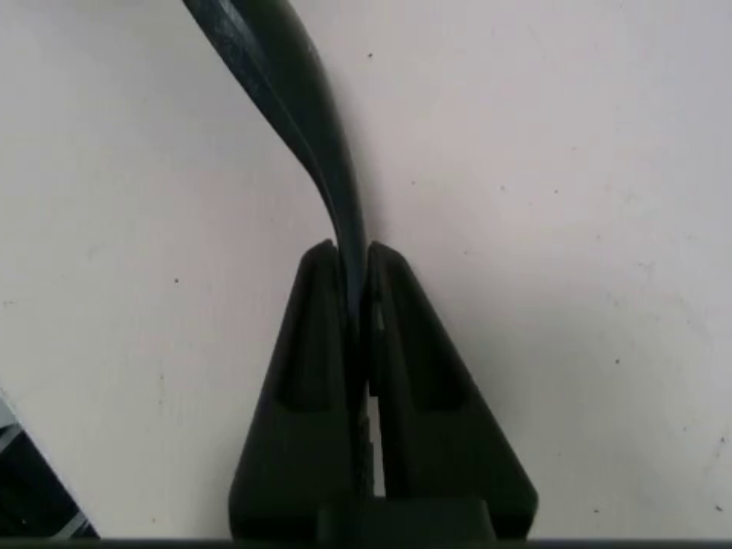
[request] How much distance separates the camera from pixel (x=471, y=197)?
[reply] The camera is 13.3 cm from pixel (x=471, y=197).
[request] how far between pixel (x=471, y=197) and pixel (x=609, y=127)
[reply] Best guess: 4.4 cm.
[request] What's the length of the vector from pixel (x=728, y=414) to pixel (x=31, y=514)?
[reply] I get 77.2 cm.
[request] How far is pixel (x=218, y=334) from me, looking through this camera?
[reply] 12.0 cm or so.
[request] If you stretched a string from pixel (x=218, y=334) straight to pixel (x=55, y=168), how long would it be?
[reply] Estimated: 6.0 cm.
